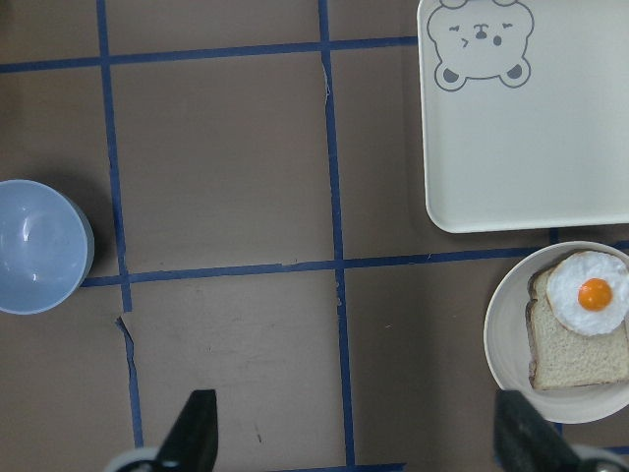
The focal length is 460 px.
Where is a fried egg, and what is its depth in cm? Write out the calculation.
Pixel: (588, 285)
Endpoints: (587, 251), (587, 334)
Size in the image = 334 - 251 = 83 px
True size: about 8.9 cm
Depth = focal length * true size / size in the image = 460 * 8.9 / 83 = 49.3 cm
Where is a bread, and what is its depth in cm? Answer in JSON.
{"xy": [568, 359], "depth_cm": 49.2}
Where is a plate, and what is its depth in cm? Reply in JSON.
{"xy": [593, 402], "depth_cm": 50.0}
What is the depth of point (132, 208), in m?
0.503
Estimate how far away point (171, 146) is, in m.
0.500
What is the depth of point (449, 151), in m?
0.499
